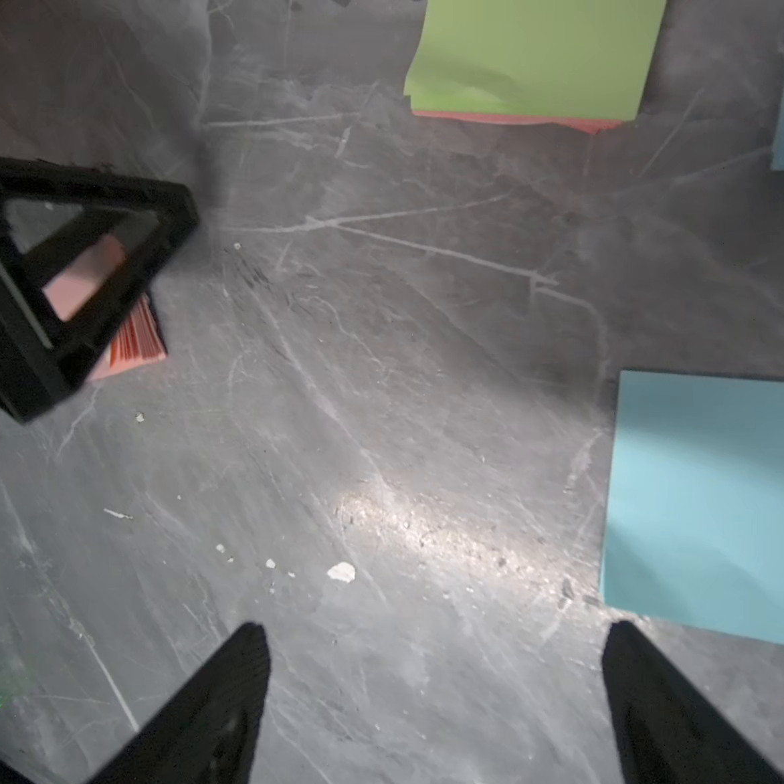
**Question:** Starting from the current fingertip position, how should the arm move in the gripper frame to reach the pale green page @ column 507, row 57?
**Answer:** 25 millimetres right, 113 millimetres up, 111 millimetres forward.

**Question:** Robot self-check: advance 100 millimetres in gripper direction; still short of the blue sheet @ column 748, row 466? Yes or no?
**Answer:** No.

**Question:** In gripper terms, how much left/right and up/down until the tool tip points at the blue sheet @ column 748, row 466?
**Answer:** 104 millimetres right, 2 millimetres up.

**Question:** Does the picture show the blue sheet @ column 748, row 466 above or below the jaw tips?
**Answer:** Above.

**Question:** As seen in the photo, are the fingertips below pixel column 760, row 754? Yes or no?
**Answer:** No.

